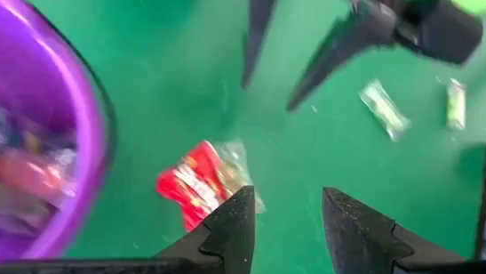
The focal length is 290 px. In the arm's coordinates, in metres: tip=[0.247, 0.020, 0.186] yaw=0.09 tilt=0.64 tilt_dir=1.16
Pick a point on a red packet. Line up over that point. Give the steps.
Red packet: at (188, 184)
Going straight down, the gripper lands at: (209, 205)
Gap right in the picture ≈ -0.022 m
Gap up in the picture ≈ 0.018 m
Picture right, in the arm's axes = (cos(yaw), sin(yaw)) = (cos(0.09), sin(0.09)) = (0.996, 0.090)
Picture up, in the arm's axes = (-sin(yaw), cos(yaw)) = (-0.090, 0.996)
Move = gap right × picture right + gap up × picture up = -0.022 × (0.996, 0.090) + 0.018 × (-0.090, 0.996) = (-0.024, 0.016) m
Target = tip + move = (0.247, 0.020) + (-0.024, 0.016) = (0.223, 0.036) m
Length of the move = √((-0.024)² + 0.016²) = 0.029 m
Lined up already (within 0.02 m)? 0.029 ≥ 0.02, so no
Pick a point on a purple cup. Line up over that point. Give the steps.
Purple cup: at (33, 77)
Going straight down, the gripper lands at: (209, 205)
Gap right in the picture ≈ -0.131 m
Gap up in the picture ≈ 0.081 m
Picture right, in the arm's axes = (cos(yaw), sin(yaw)) = (cos(0.09), sin(0.09)) = (0.996, 0.090)
Picture up, in the arm's axes = (-sin(yaw), cos(yaw)) = (-0.090, 0.996)
Move = gap right × picture right + gap up × picture up = -0.131 × (0.996, 0.090) + 0.081 × (-0.090, 0.996) = (-0.138, 0.069) m
Target = tip + move = (0.247, 0.020) + (-0.138, 0.069) = (0.109, 0.089) m
Length of the move = √((-0.138)² + 0.069²) = 0.154 m
Lined up already (within 0.02 m)? 0.154 ≥ 0.02, so no
